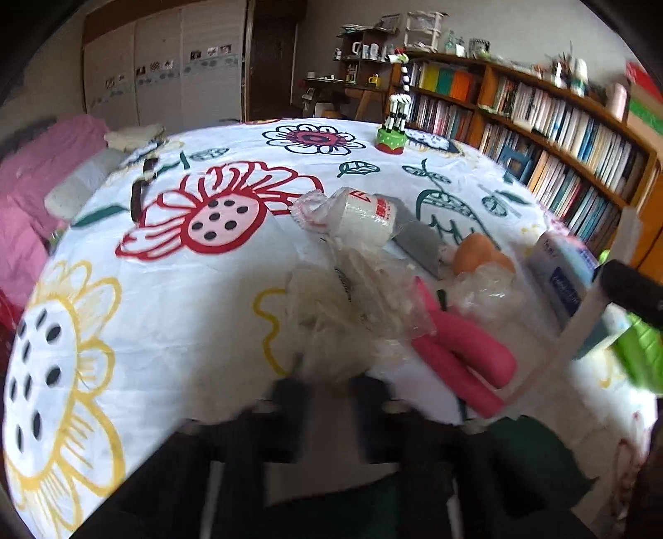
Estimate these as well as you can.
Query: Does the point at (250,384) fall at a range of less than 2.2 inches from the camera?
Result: no
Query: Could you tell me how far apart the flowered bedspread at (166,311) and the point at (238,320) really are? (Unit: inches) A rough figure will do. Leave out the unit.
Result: 2
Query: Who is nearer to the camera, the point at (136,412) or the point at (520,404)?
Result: point at (136,412)
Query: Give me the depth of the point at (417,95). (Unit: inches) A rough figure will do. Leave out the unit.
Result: 47
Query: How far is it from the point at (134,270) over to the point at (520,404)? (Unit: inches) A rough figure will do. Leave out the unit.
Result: 12
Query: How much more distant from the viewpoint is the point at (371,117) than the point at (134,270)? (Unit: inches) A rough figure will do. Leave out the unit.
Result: 57
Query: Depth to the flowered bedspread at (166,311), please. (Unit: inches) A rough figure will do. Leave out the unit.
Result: 5
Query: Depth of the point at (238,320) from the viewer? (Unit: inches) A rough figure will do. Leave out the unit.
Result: 6
